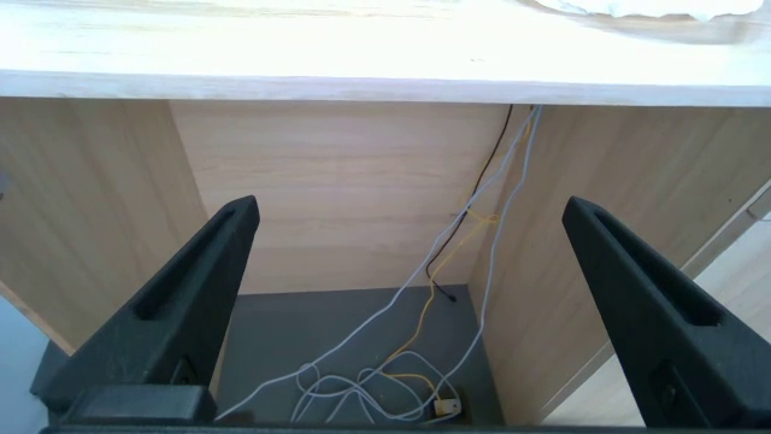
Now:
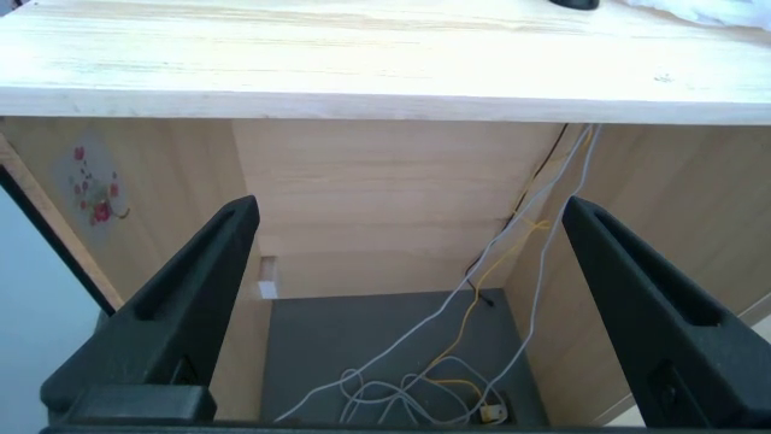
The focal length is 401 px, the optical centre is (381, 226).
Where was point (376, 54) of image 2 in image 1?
[203, 37]
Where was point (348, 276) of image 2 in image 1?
[308, 271]
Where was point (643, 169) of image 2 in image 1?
[573, 161]
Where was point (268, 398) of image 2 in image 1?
[222, 390]
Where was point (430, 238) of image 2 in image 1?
[386, 233]
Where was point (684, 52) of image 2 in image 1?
[527, 36]
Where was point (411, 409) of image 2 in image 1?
[365, 403]
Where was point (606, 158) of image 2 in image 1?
[544, 151]
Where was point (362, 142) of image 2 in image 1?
[304, 137]
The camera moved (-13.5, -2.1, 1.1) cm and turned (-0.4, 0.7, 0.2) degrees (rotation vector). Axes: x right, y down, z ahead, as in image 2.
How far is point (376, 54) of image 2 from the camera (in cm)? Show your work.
In image 1: (203, 37)
Lens distortion: small
Without the rotation = (203, 37) rotated by (0.4, -0.7, -0.2) degrees = (196, 33)
Shift in x = 196 − 376 = -180 px
Pixels from centre = 196 − 381 = -185 px
Depth = (focal length × move right − pixels from centre × move ahead) ÷ shift = (401 × (-13.5) − (-185) × 1.1) ÷ (-180) = (-5413.5 − (-203.5)) ÷ (-180) = -5210 ÷ (-180) = 28.9 cm
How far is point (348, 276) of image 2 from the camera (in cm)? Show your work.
In image 1: (308, 271)
Lens distortion: small
Without the rotation = (308, 271) rotated by (0.4, -0.7, -0.2) degrees = (303, 269)
Shift in x = 303 − 348 = -45 px
Pixels from centre = 303 − 381 = -78 px
Depth = (focal length × move right − pixels from centre × move ahead) ÷ shift = (401 × (-13.5) − (-78) × 1.1) ÷ (-45) = (-5413.5 − (-85.8)) ÷ (-45) = -5327.7 ÷ (-45) = 118.4 cm
